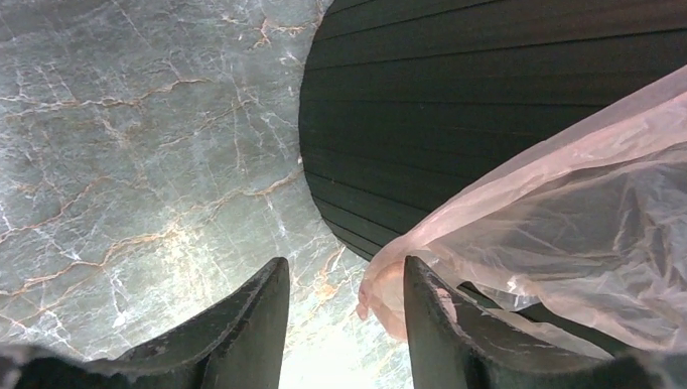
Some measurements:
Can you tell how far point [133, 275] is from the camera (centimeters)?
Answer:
17.5 cm
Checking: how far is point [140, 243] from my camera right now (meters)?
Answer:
0.175 m
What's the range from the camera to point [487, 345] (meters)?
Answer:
0.076 m
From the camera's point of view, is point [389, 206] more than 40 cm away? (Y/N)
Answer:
N
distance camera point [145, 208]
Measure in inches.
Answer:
6.8 in
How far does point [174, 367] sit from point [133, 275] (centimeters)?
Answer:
13.0 cm
